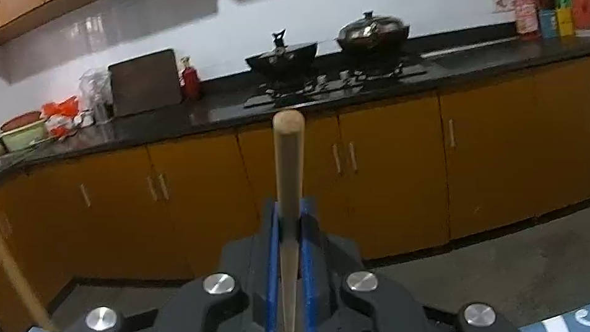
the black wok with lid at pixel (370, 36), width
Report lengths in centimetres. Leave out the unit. 17.8
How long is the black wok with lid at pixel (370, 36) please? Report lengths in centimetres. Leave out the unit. 26.3
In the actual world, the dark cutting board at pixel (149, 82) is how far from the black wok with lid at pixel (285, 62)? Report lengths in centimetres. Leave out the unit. 85.8
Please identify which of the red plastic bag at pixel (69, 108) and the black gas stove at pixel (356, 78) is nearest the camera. black gas stove
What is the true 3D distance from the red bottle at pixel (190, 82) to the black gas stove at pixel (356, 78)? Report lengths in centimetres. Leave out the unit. 87.8
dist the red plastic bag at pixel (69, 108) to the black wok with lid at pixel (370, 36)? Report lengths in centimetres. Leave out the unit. 173.6
